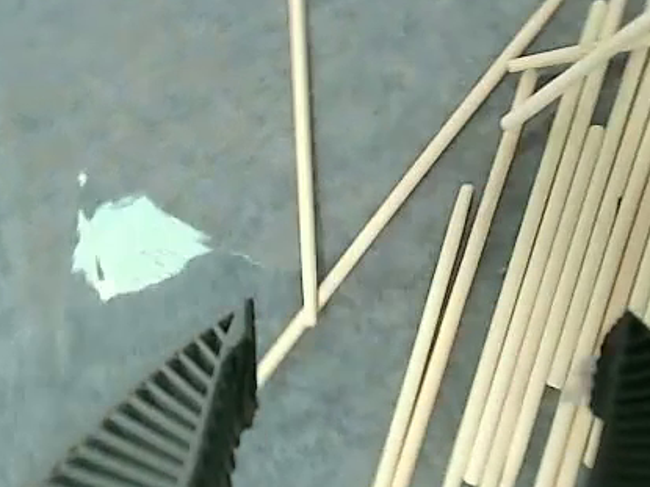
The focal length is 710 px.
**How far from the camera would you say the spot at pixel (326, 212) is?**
24.4 centimeters

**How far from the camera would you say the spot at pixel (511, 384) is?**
23.3 centimeters

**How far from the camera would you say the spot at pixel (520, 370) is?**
23.2 centimeters

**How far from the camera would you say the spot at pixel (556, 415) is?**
22.9 centimeters

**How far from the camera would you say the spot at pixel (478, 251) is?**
23.3 centimeters

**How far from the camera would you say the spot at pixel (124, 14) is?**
25.5 centimeters

